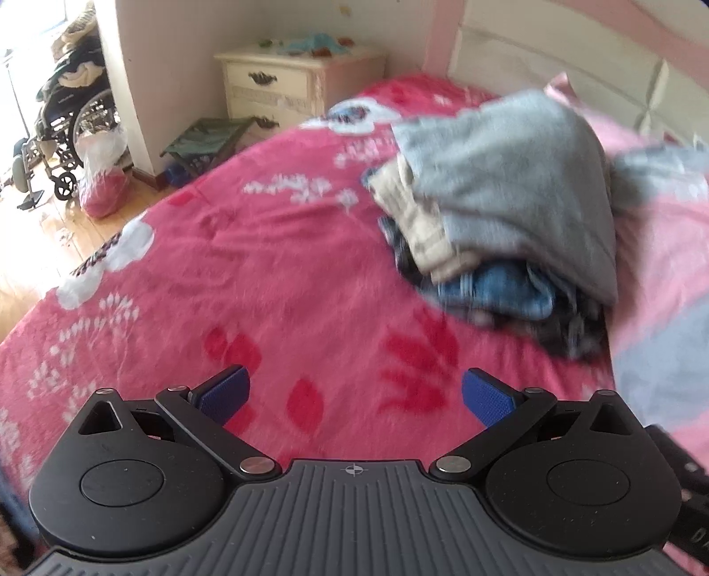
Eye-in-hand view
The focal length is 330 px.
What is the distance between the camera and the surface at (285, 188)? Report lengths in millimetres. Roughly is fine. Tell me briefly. Estimated at 510 millimeters.
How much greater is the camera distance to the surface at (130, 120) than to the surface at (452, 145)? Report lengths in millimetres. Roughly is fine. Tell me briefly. It's 645 millimeters deeper.
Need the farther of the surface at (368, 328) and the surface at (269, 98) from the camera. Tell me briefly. the surface at (269, 98)
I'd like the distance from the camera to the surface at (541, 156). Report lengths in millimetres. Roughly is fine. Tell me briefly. I'd estimate 307 millimeters.
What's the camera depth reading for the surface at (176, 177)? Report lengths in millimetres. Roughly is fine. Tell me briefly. It's 1222 millimeters away.
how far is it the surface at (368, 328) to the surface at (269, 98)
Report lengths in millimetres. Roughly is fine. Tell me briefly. About 997 millimeters, straight-line.
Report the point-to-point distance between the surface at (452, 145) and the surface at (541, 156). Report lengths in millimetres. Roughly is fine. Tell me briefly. It comes to 109 millimeters.
